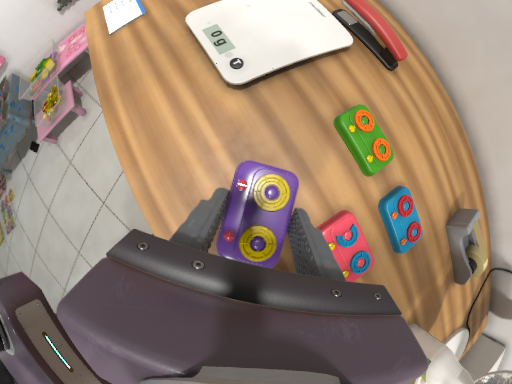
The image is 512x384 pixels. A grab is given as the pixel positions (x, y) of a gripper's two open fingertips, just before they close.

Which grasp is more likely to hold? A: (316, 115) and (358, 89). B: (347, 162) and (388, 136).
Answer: B

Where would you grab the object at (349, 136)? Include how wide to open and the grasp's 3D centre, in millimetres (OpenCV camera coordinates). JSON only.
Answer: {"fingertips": [[341, 154], [382, 126]], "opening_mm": 87, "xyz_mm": [146, -71, 252]}

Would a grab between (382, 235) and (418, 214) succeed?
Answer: Yes

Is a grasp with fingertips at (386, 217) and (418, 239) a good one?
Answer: No

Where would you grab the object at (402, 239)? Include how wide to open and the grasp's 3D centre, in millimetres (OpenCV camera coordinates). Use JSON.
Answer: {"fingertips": [[378, 228], [420, 214]], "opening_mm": 90, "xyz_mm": [211, 43, 253]}

